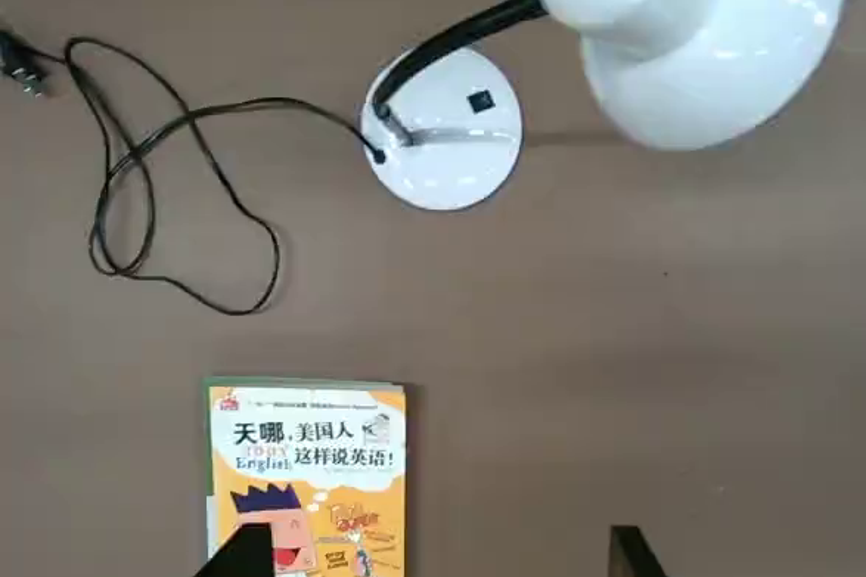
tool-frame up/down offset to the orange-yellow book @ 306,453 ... down by 4 in
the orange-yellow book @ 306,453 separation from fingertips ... 16 in
